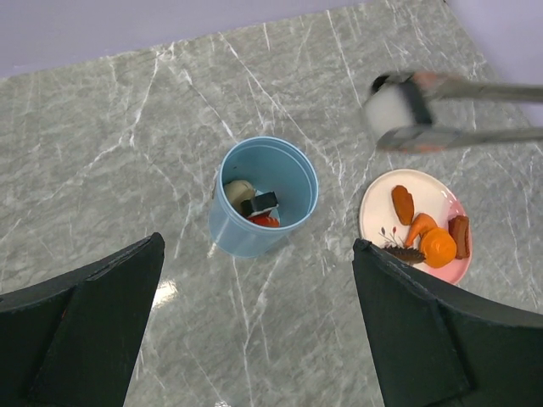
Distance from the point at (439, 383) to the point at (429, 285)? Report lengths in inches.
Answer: 1.0 inches
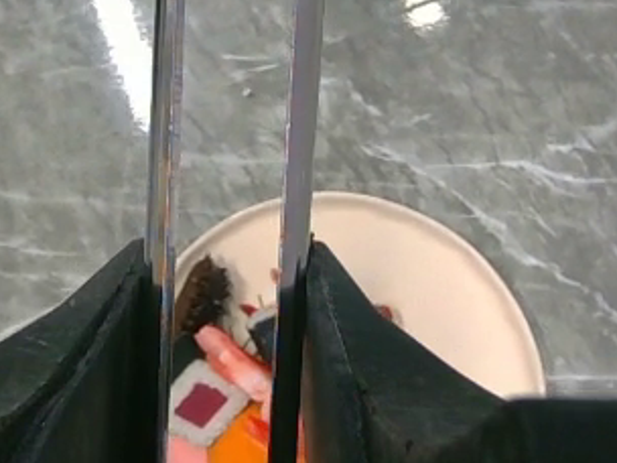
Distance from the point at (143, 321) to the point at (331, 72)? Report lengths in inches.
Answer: 12.1 inches
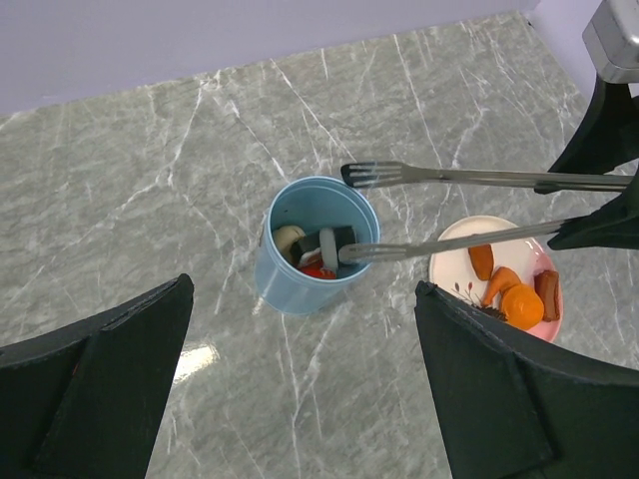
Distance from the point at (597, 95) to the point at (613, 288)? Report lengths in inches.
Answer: 18.9 inches
